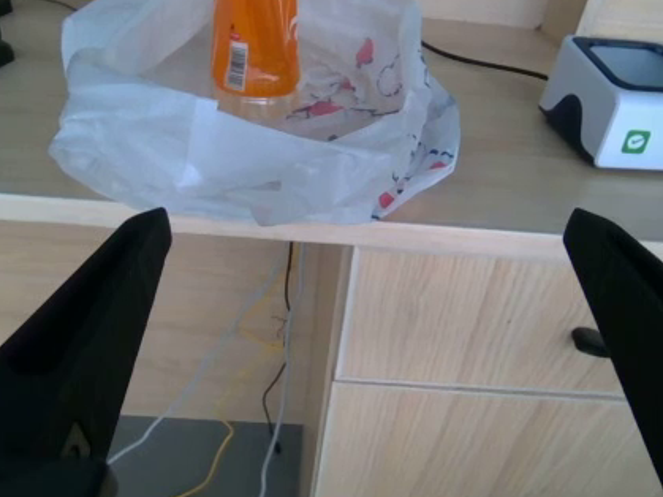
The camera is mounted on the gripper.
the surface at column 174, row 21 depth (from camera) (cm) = 38
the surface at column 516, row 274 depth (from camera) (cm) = 33
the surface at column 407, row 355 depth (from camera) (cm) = 38
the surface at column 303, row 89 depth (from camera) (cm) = 43
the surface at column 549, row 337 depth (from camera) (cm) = 37
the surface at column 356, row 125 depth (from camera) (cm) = 39
